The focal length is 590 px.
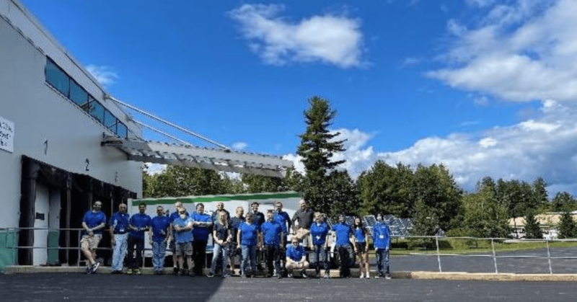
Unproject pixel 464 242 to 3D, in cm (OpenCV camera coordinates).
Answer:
(1474, 765, 4922)

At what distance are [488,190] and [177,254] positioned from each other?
59.3m

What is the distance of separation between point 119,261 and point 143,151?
12319 mm

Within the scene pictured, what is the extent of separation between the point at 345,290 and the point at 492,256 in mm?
5976

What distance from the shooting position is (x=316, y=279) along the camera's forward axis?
14.0 m

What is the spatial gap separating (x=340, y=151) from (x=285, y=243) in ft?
169

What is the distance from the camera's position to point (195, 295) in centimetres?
1022

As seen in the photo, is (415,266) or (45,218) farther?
(415,266)

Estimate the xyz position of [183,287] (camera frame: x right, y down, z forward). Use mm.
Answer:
(-2066, 2683, 11594)

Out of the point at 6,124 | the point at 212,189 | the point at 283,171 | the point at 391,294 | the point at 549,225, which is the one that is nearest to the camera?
the point at 391,294

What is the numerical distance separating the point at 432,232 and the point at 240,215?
36.0 meters

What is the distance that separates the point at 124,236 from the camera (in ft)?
48.9

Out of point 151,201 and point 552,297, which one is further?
point 151,201

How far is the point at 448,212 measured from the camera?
74.3 meters

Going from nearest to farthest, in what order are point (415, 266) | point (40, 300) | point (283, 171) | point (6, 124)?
point (40, 300) < point (6, 124) < point (415, 266) < point (283, 171)

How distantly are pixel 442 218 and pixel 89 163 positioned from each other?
56.7 m

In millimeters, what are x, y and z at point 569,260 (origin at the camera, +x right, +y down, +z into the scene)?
(13183, 5145, 27641)

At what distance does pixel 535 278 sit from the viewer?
14688 millimetres

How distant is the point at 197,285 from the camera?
11875 mm

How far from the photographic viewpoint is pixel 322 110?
217 feet

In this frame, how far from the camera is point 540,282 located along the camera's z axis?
45.9 feet

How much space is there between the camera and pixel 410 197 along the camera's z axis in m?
73.6

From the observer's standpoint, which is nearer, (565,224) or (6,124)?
(6,124)
